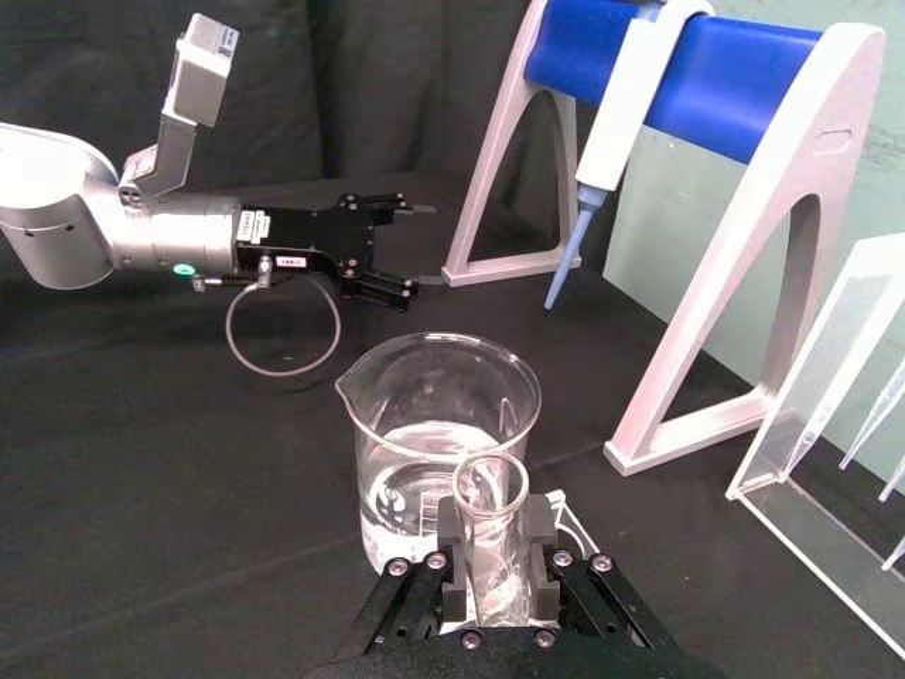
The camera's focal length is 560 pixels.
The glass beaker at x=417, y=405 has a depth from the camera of 12.8 in.
